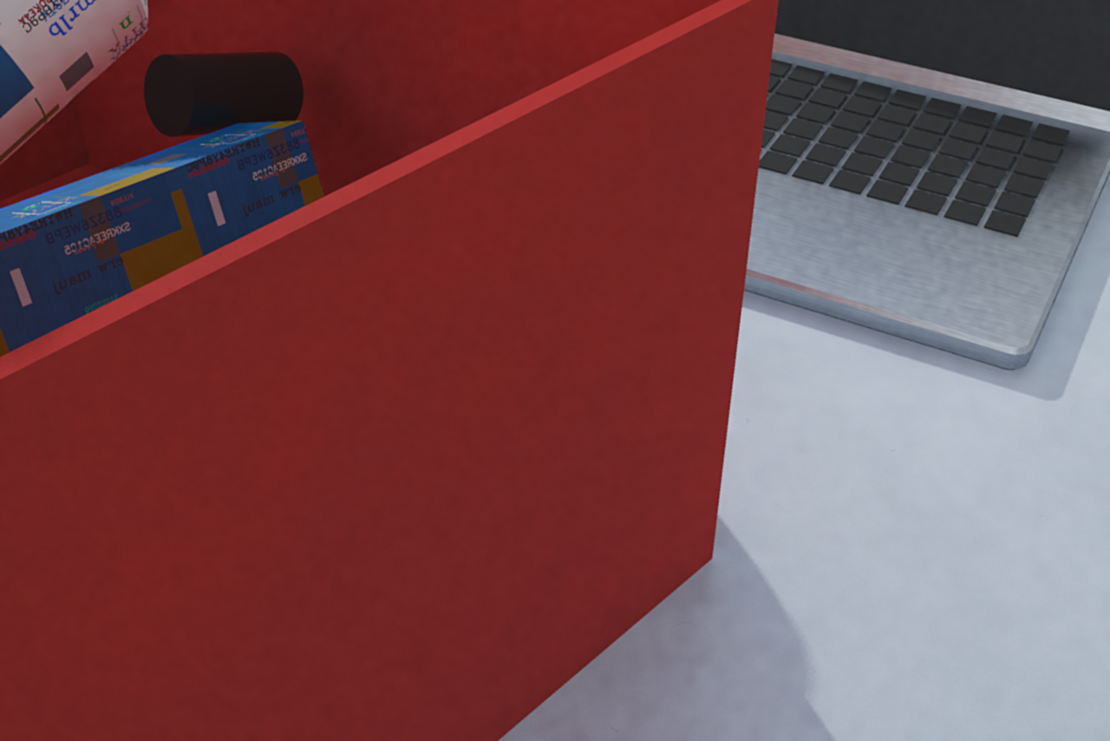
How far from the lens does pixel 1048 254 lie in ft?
2.148

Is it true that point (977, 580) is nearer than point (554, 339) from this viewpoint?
No

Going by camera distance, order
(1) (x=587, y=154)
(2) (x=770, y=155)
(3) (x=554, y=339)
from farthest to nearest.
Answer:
(2) (x=770, y=155)
(3) (x=554, y=339)
(1) (x=587, y=154)

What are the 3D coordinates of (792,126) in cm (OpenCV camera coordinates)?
(12.3, -12.6, 74.1)

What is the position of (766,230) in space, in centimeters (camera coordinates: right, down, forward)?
(9.8, -6.5, 66.7)

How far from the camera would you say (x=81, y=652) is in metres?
0.297

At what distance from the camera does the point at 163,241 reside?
444 mm

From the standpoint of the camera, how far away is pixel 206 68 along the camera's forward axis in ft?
1.602

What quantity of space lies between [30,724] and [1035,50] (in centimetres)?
63.1

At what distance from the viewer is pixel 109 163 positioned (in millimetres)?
707

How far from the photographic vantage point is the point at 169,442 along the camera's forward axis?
289 millimetres

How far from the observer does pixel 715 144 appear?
0.394m

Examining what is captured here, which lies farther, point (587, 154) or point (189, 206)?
point (189, 206)

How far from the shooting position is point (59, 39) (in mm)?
343

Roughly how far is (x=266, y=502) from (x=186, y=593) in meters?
0.026

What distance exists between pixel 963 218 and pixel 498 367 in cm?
38.1

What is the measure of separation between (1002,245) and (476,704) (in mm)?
358
